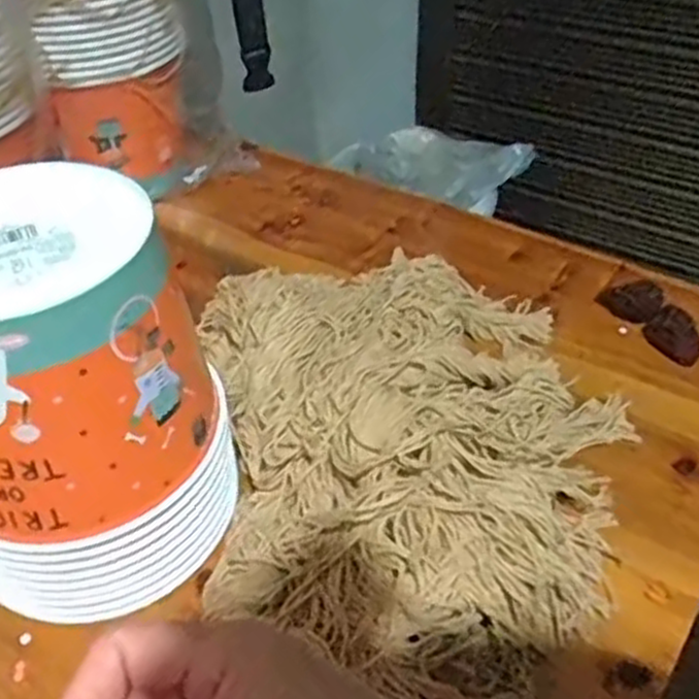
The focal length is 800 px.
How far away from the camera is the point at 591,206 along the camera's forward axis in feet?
5.151

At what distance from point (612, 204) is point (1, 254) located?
1.407 meters

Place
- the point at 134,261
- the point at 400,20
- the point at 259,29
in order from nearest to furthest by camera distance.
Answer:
the point at 134,261 → the point at 259,29 → the point at 400,20

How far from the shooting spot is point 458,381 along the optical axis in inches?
19.80

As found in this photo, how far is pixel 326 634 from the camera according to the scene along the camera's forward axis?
397 mm

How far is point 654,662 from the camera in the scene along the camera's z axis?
1.373 ft

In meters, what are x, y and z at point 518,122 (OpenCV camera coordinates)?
(0.328, -0.443, 1.549)

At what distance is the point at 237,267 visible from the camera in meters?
0.684

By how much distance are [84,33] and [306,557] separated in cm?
45.9

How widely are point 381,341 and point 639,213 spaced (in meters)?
1.175

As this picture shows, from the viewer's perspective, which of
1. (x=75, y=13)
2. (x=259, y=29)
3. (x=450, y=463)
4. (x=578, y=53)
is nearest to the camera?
(x=450, y=463)

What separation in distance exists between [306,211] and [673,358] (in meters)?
0.350

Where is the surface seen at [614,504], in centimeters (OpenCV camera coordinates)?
(15.4, 9.0, 47.9)

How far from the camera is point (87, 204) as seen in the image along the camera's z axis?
1.293ft

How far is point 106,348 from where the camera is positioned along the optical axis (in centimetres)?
35.5

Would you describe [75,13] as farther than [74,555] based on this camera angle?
Yes

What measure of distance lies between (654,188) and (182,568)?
51.11 inches

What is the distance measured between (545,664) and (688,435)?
0.187m

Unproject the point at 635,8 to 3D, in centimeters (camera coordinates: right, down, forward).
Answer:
(40.5, -48.2, 112.1)

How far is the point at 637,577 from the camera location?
1.477 ft

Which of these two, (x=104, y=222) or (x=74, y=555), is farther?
(x=74, y=555)

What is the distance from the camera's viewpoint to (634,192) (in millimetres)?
1515
